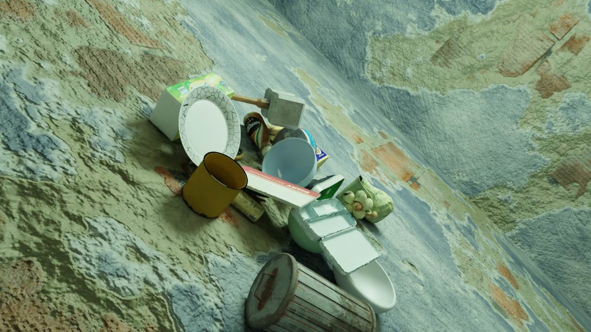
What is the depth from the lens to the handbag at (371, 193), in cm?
131.8
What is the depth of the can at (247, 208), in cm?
92.9
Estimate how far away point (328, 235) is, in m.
0.939
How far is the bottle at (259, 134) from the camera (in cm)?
121.7
